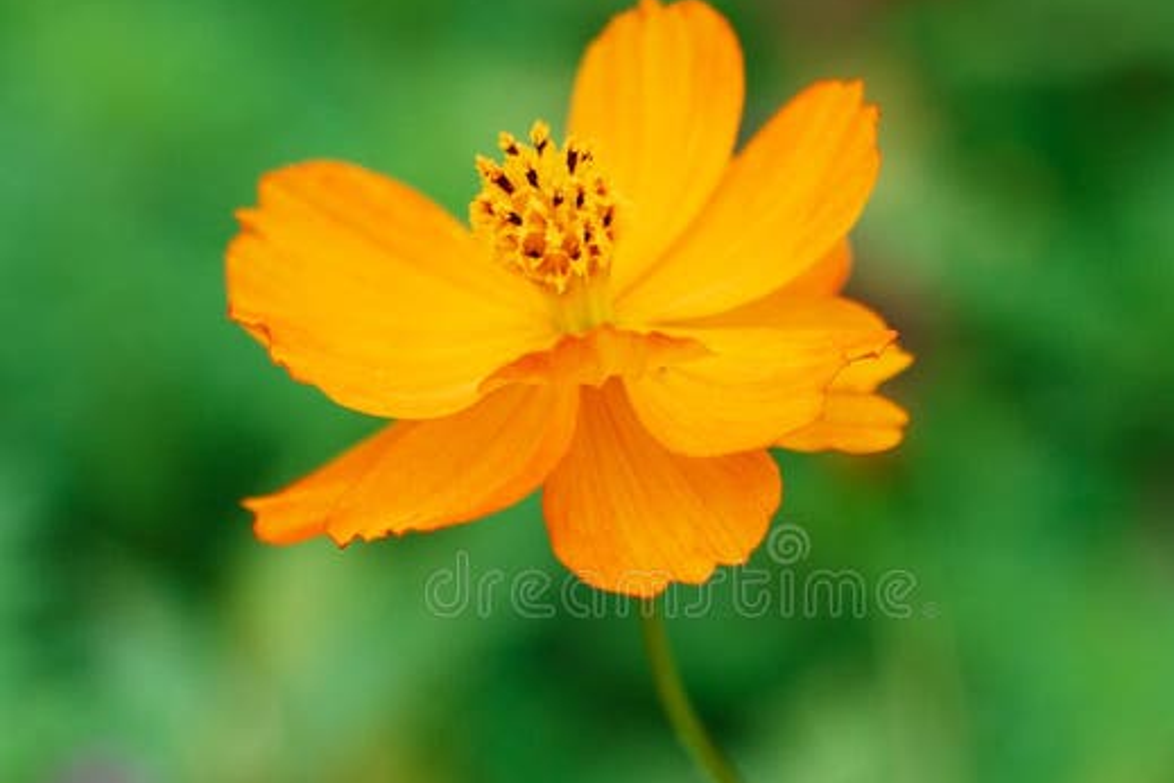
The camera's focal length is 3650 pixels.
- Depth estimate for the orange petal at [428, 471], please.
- ~0.283 m.
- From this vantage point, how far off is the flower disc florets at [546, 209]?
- ~0.306 m.
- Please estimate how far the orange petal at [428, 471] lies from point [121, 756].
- ~0.143 m.
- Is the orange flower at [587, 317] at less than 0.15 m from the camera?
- No.
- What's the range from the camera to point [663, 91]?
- ~0.300 m.
